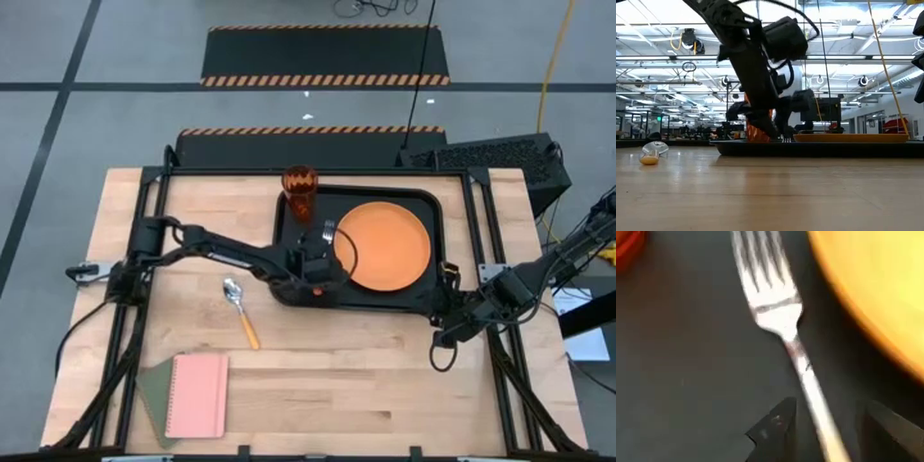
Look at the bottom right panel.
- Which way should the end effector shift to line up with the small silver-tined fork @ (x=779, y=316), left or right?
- left
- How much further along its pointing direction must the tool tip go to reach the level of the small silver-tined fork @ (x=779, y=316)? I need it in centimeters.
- 5.7 centimeters
